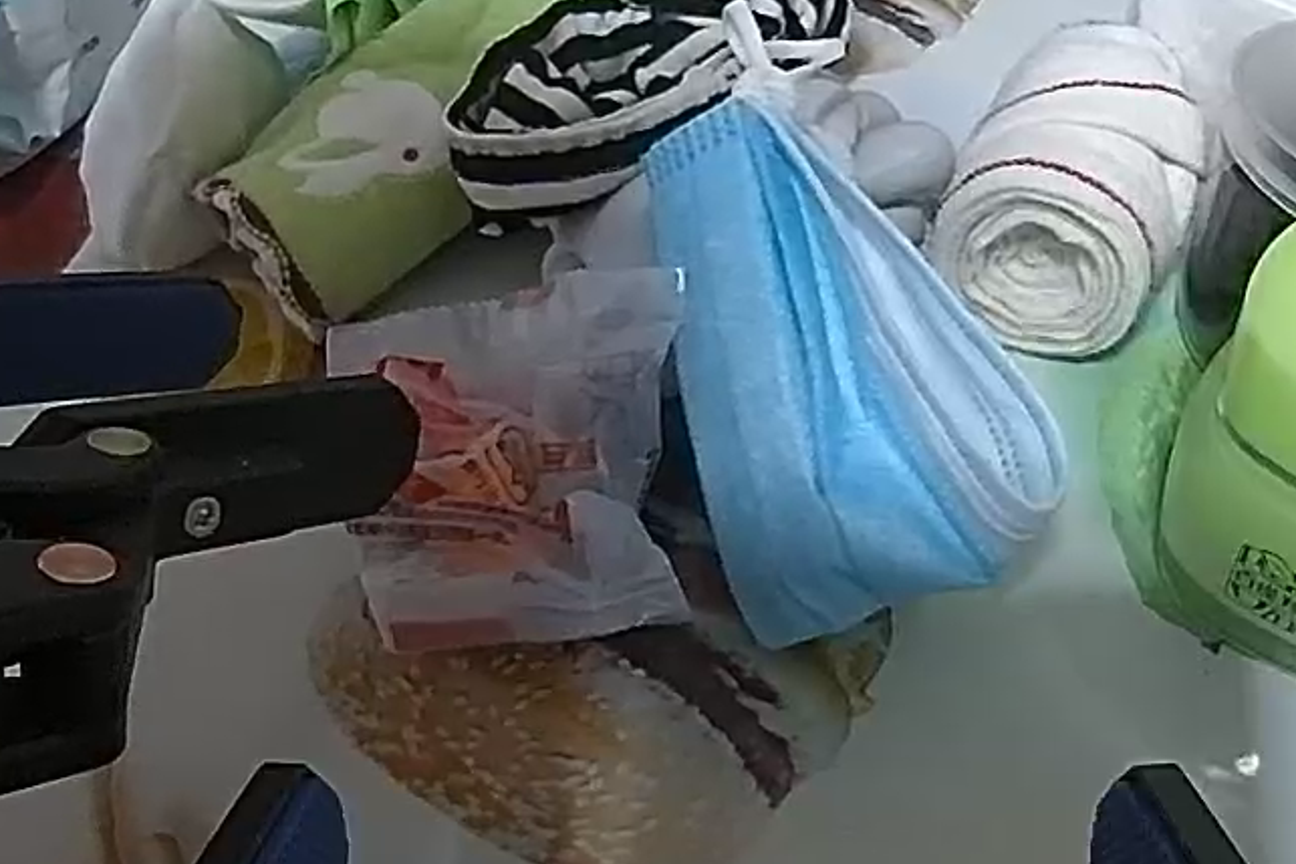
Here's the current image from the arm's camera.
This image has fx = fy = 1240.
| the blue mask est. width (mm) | 44 |
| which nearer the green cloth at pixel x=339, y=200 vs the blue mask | blue mask |
